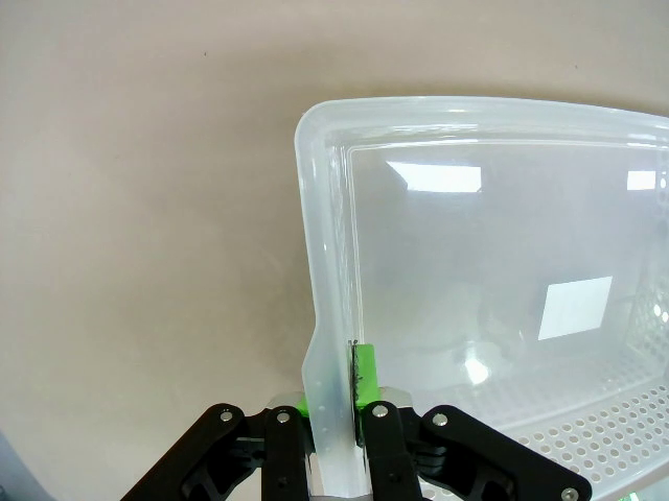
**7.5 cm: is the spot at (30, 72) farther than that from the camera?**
yes

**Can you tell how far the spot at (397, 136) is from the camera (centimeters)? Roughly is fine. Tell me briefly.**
Around 15 cm.

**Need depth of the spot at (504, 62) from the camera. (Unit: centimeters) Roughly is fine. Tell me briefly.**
Roughly 15 cm from the viewpoint.

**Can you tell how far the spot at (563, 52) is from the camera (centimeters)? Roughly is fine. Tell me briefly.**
Estimated at 14 cm.

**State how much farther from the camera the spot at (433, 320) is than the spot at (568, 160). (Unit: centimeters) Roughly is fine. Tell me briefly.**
Close to 3 cm.

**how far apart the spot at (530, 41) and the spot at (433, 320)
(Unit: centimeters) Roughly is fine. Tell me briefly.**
15 cm or so.

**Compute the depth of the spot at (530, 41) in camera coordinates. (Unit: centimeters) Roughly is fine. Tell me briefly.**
14 cm or so.

